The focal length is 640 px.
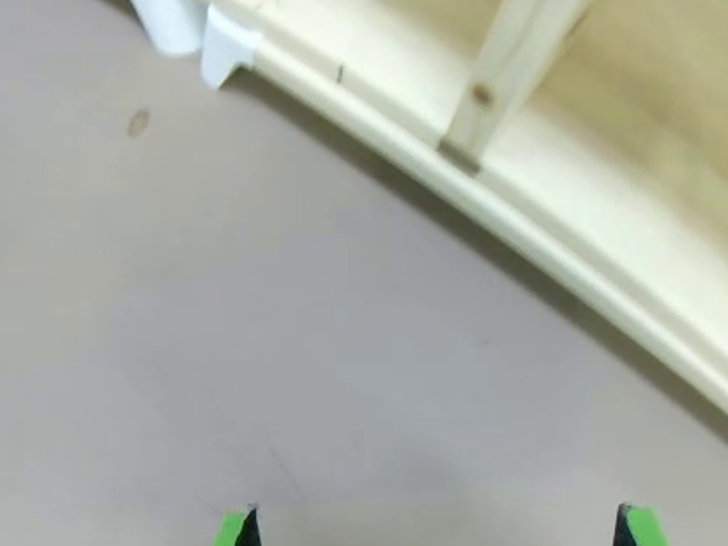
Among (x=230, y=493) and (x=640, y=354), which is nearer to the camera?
(x=230, y=493)

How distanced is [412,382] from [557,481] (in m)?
0.087

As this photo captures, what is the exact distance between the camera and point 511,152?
261mm

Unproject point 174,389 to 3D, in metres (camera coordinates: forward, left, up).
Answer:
(0.289, 0.090, -0.053)

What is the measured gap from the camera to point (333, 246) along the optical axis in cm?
31.6

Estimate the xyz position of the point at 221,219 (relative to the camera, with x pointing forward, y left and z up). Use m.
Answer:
(0.315, 0.071, 0.027)

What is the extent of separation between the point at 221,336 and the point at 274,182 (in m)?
0.082

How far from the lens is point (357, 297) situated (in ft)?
1.016

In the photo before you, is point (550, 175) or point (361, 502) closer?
point (550, 175)

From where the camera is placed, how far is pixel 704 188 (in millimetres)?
267

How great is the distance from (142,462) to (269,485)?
2.40 inches

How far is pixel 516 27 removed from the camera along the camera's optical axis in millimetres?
187

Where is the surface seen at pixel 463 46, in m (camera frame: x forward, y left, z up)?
(0.276, -0.043, 0.103)

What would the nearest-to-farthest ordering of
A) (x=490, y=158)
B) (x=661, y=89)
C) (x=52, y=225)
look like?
1. (x=490, y=158)
2. (x=661, y=89)
3. (x=52, y=225)

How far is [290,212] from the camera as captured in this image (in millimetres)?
319

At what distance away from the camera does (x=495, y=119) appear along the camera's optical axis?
23.5 centimetres

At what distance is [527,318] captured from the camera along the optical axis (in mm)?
314

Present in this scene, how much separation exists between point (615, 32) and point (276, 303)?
21.4 centimetres

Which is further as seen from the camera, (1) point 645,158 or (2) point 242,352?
(2) point 242,352

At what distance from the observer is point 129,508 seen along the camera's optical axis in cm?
27.0

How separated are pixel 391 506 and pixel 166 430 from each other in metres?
0.110

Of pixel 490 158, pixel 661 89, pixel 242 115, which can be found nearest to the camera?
pixel 490 158

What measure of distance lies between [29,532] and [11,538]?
0.011 meters
